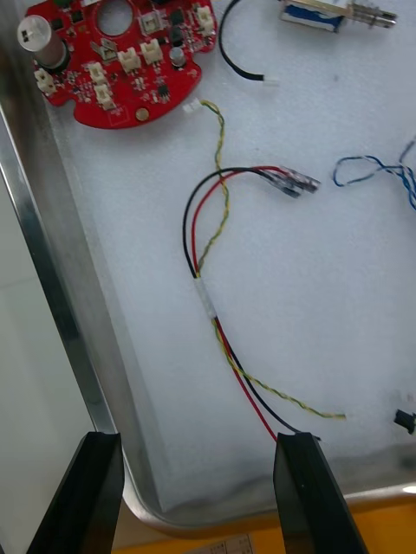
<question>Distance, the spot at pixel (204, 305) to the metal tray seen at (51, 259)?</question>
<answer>8.3cm.</answer>
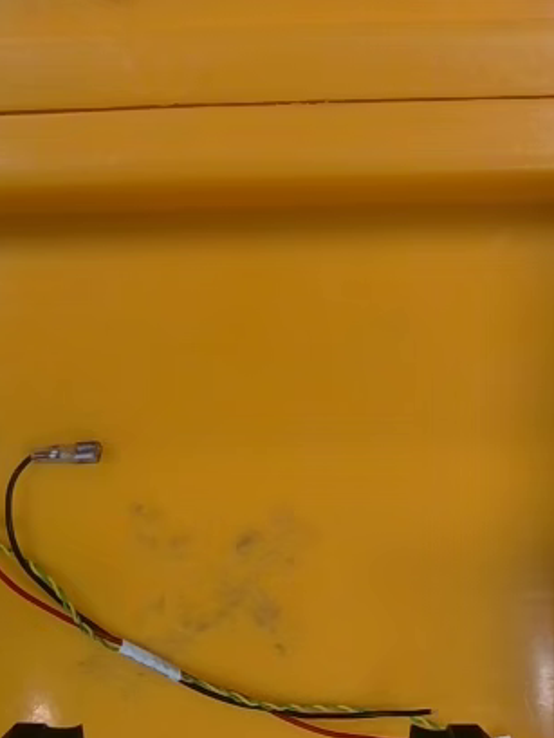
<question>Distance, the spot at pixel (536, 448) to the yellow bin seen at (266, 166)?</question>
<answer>13.9cm.</answer>
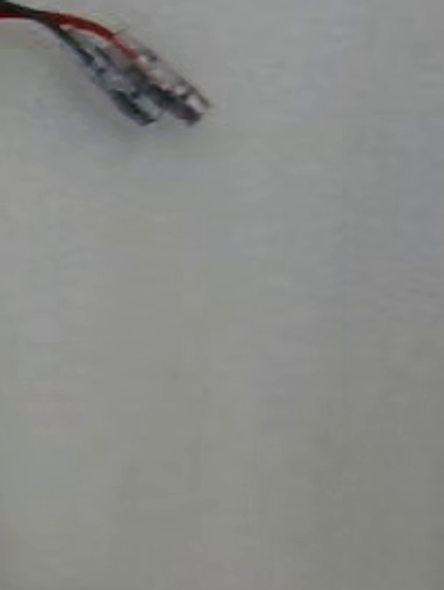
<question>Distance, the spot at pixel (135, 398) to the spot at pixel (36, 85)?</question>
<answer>6.7cm.</answer>
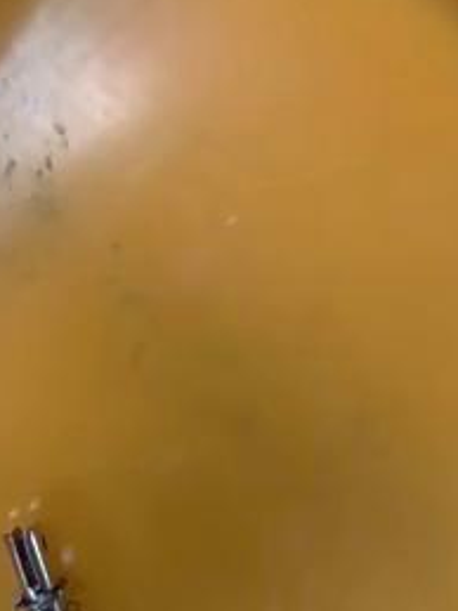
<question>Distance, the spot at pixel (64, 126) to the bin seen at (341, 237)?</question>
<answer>4.4cm.</answer>
